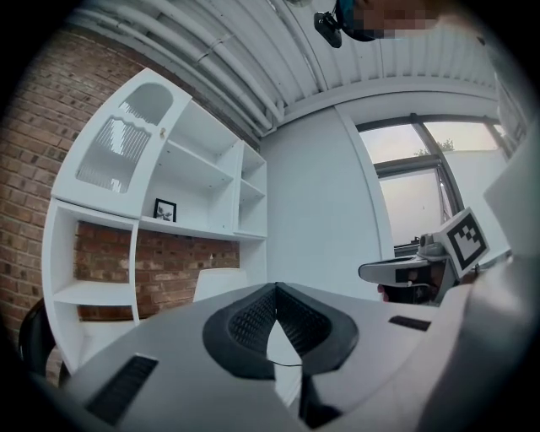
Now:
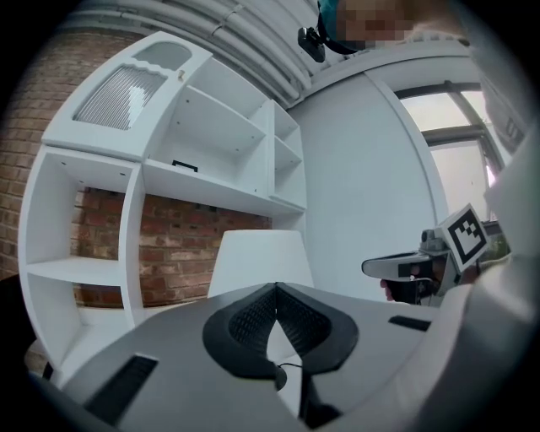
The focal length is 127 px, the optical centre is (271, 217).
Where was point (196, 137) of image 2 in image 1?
[175, 176]
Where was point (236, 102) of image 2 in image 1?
[211, 140]
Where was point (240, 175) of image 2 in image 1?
[212, 209]
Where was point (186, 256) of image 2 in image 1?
[167, 277]
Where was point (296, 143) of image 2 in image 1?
[262, 178]
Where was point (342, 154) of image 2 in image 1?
[303, 186]
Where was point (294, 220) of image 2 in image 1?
[257, 245]
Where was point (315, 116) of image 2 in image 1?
[284, 146]
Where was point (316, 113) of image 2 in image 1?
[286, 144]
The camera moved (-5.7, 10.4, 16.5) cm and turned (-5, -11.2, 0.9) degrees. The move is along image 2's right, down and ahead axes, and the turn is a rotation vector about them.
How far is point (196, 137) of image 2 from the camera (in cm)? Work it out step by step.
Same point in image 1: (175, 176)
Lens distortion: too large to triangulate
Depth by eye ≈ 49.7 cm
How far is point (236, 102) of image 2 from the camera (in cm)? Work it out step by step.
Same point in image 1: (211, 140)
Lens distortion: too large to triangulate
Depth by eye ≈ 59.1 cm
